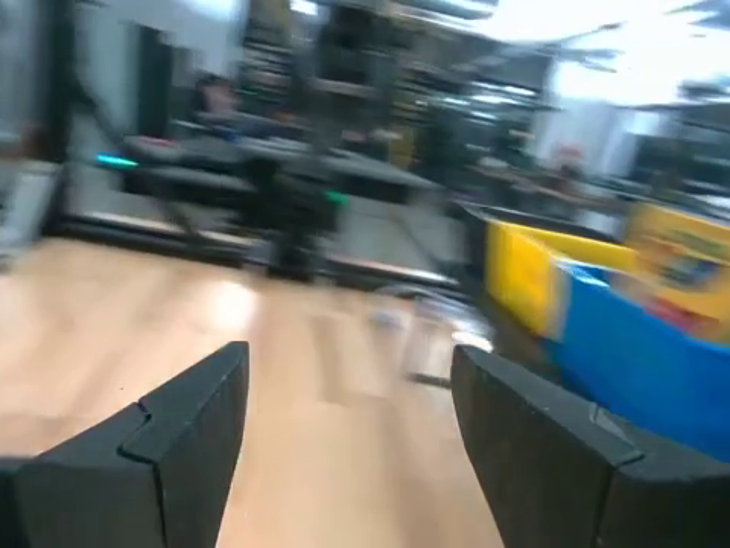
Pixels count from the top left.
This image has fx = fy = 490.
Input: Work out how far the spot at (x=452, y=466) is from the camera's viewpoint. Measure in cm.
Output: 40.6
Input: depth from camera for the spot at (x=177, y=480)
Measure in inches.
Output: 2.4
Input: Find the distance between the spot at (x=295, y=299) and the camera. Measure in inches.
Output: 26.0
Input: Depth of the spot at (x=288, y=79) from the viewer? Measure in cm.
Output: 49.6
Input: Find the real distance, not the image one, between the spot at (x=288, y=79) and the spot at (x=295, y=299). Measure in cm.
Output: 28.5
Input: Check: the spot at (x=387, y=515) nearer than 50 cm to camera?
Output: Yes
